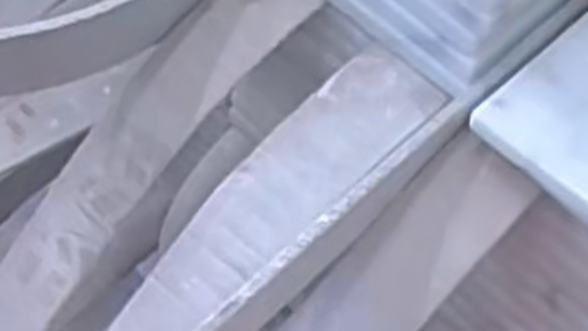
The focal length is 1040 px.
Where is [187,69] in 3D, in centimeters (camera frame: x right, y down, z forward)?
(-4.1, -3.7, 40.0)

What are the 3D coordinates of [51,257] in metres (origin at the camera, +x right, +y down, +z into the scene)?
(-0.100, 0.038, 0.424)

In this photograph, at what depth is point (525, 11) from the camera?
36.7 centimetres

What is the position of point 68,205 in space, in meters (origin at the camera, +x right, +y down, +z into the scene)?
(-0.091, 0.016, 0.418)

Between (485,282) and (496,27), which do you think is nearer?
(496,27)

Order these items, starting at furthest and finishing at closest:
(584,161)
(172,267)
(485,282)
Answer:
(485,282), (172,267), (584,161)

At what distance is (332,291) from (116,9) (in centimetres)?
12.7

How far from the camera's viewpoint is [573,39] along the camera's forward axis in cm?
36.9

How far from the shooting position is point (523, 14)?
36.8 cm

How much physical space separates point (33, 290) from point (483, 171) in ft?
0.63

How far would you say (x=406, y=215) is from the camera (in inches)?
14.47

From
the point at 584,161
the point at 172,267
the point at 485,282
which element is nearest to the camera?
the point at 584,161

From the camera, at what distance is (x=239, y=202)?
374 mm

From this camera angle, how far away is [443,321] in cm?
44.1

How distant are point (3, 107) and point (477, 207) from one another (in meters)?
0.23

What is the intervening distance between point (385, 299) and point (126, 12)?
0.454 ft

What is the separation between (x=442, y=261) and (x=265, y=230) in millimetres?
61

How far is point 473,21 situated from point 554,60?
36 millimetres

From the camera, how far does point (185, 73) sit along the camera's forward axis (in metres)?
0.40

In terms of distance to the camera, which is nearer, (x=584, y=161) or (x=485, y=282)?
(x=584, y=161)

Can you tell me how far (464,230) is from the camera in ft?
1.20

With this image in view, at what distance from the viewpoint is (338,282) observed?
0.37 meters

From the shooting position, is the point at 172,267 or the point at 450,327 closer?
the point at 172,267
